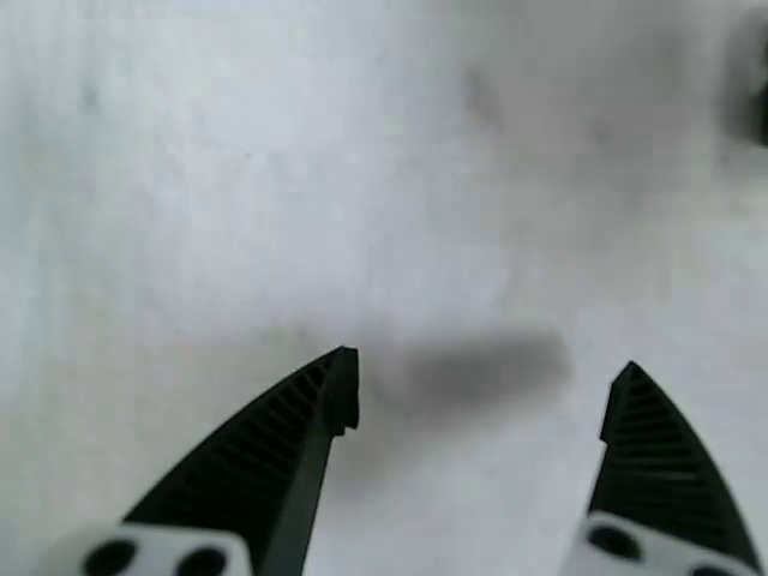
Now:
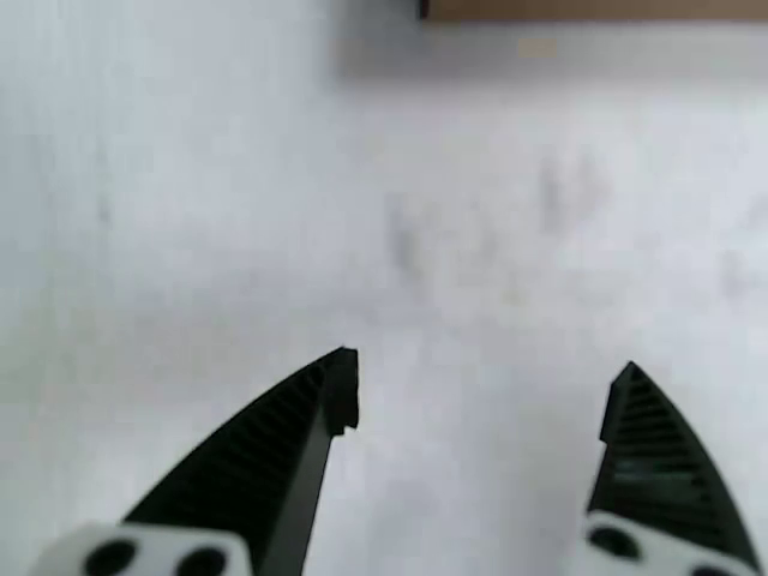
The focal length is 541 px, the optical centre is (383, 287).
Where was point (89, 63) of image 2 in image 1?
out of view
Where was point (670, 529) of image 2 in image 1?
on the gripper
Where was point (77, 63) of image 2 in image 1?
out of view
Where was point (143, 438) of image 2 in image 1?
[130, 393]
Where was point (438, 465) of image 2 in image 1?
[518, 441]
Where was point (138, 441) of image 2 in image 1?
[123, 396]
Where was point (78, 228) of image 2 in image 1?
[55, 121]
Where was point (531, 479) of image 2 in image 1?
hidden
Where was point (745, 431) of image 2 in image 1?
out of view
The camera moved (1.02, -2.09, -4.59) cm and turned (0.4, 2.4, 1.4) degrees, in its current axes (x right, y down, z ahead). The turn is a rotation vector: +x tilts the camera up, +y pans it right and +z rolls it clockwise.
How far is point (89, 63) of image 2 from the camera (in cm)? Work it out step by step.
In image 1: out of view, so can't triangulate
Estimated depth ≈ 19.0 cm
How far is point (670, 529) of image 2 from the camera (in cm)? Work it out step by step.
In image 1: it moves with the camera, so can't triangulate
Estimated depth ≈ 7.8 cm
